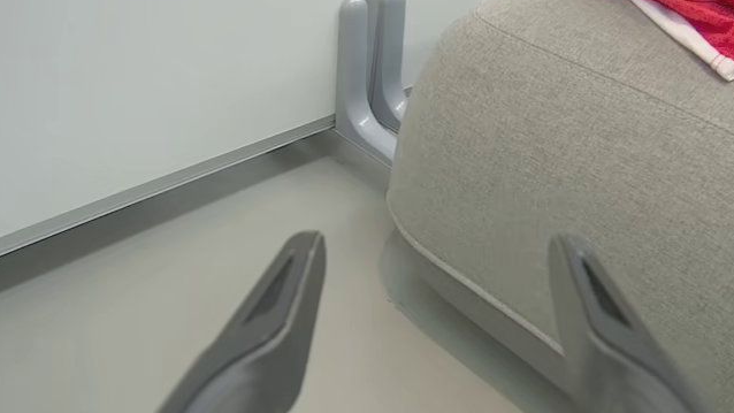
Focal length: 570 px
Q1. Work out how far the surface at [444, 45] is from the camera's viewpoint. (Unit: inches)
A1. 17.5

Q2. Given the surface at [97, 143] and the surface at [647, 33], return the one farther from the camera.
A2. surface at [97, 143]

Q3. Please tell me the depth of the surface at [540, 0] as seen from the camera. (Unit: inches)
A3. 16.5

